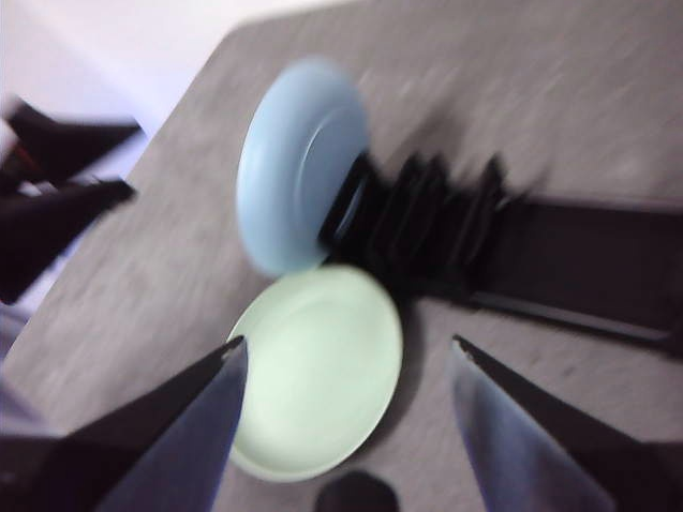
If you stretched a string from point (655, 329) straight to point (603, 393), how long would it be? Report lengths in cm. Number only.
5.6
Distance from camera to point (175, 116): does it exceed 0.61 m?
Yes
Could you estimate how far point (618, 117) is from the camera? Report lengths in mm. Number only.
435
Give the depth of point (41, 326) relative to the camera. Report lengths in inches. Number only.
30.4
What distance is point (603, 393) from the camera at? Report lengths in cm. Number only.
33.3
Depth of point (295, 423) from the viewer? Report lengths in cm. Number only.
44.4
